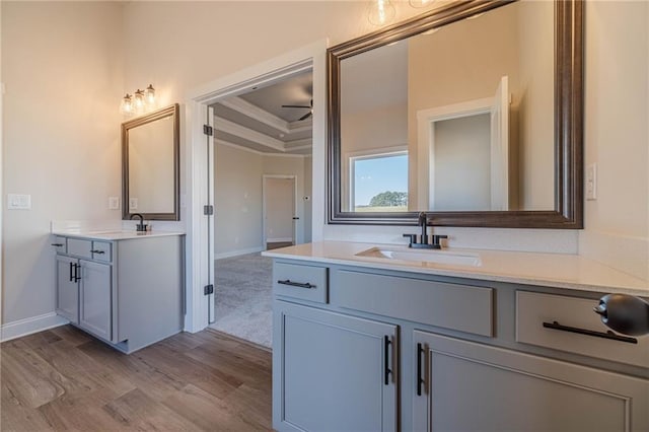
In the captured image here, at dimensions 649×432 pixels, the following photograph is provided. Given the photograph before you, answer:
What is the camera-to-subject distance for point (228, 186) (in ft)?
20.5

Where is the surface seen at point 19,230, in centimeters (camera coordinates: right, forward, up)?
(-262, 236, -13)

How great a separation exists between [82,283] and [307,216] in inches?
236

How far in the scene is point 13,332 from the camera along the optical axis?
229 centimetres

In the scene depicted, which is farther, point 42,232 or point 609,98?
point 42,232

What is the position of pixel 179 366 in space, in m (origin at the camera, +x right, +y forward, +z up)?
(-0.98, 1.86, -1.02)

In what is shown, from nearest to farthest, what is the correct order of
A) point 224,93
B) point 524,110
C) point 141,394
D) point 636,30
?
point 636,30
point 524,110
point 141,394
point 224,93

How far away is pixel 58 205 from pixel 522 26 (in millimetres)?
3730

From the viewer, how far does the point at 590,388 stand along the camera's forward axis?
0.71 metres

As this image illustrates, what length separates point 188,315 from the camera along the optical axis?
2408 mm

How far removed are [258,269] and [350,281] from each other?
4173 millimetres

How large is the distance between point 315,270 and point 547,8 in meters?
1.50

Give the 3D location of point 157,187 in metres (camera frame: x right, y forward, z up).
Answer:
(-1.63, 2.68, 0.28)

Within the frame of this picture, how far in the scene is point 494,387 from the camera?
0.83 metres

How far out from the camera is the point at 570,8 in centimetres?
112

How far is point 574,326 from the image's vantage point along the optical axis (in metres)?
0.72

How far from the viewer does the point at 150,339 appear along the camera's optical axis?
2.17 meters

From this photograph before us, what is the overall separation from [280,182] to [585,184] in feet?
24.4

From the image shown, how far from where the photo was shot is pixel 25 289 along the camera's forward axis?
2391 mm

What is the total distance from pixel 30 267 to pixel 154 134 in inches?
62.4

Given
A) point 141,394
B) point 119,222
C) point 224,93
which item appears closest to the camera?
point 141,394

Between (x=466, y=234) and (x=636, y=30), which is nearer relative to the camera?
(x=636, y=30)

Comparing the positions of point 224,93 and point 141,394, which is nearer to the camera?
point 141,394
